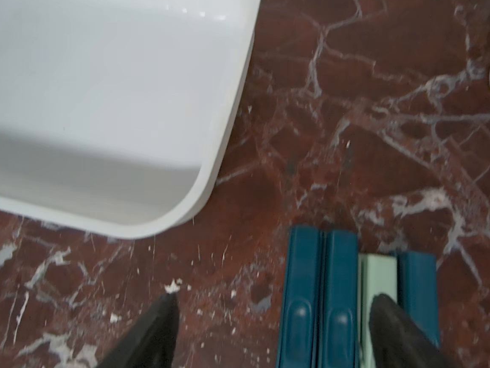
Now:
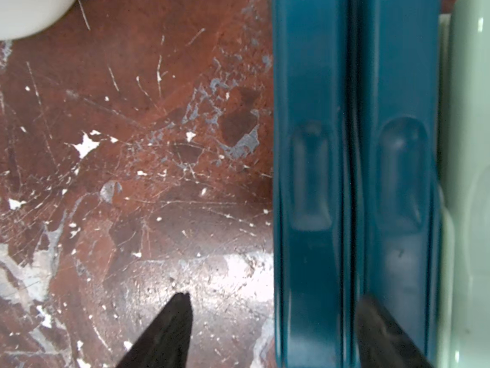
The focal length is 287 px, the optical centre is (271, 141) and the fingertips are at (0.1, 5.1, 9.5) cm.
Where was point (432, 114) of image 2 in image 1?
[354, 308]
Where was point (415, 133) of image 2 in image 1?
[347, 316]
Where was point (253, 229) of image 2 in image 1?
[258, 363]
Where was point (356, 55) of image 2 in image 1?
[323, 271]
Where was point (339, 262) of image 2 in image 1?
out of view
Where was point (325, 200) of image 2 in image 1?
[304, 346]
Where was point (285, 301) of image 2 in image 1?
out of view
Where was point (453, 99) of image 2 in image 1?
[364, 302]
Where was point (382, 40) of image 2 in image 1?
[334, 270]
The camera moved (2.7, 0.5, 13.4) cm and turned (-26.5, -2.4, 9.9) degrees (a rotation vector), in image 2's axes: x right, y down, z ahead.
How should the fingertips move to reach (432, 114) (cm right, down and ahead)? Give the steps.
Match in image 1: (354, 308)
Lens distortion: small
Corrected for the turn = (354, 308) rotated by (26.5, 2.4, -9.9) degrees = (370, 146)
Parallax in x = 370 − 432 = -62 px
Pixels from centre = 370 − 271 = 99 px
Depth = (focal length × move right − pixels from centre × move ahead) ÷ parallax = (287 × 2.7 − 99 × 13.4) ÷ (-62) = (774.9 − 1326.6) ÷ (-62) = -551.7 ÷ (-62) = 8.9 cm
Right of the camera = (x − centre x) × depth ÷ focal length = (432 − 271) × 8.9 ÷ 287 = 5.0 cm
Down from the camera = (y − centre y) × depth ÷ focal length = (114 − 141) × 8.9 ÷ 287 = -0.8 cm
Offset = (right, down, depth) − fingertips = (5.0, -0.8, 8.9) − (0.1, 5.1, 9.5) = (4.9, -5.9, -0.6) cm
Between the fingers? no
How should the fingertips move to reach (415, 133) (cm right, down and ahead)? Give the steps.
Match in image 1: (347, 316)
Lens distortion: small
Corrected for the turn = (347, 316) rotated by (26.5, 2.4, -9.9) degrees = (364, 153)
Parallax in x = 364 − 415 = -51 px
Pixels from centre = 364 − 271 = 93 px
Depth = (focal length × move right − pixels from centre × move ahead) ÷ parallax = (287 × 2.7 − 93 × 13.4) ÷ (-51) = (774.9 − 1246.2) ÷ (-51) = -471.3 ÷ (-51) = 9.2 cm
Right of the camera = (x − centre x) × depth ÷ focal length = (415 − 271) × 9.2 ÷ 287 = 4.6 cm
Down from the camera = (y − centre y) × depth ÷ focal length = (133 − 141) × 9.2 ÷ 287 = -0.3 cm
Offset = (right, down, depth) − fingertips = (4.6, -0.3, 9.2) − (0.1, 5.1, 9.5) = (4.5, -5.4, -0.3) cm
Between the fingers? no
